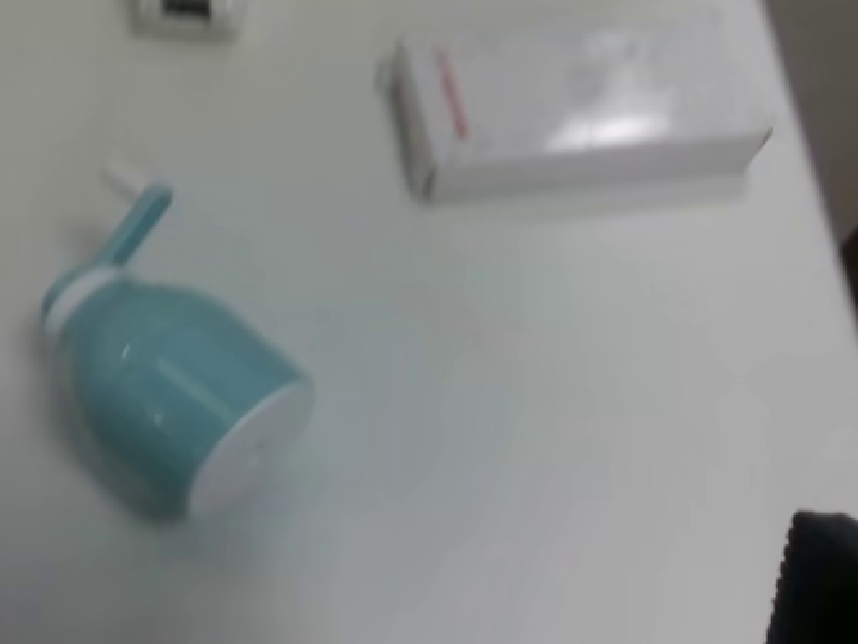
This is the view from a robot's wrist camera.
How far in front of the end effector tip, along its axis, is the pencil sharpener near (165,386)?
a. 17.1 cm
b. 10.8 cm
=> a.
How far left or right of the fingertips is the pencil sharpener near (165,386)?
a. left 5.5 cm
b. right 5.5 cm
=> a.
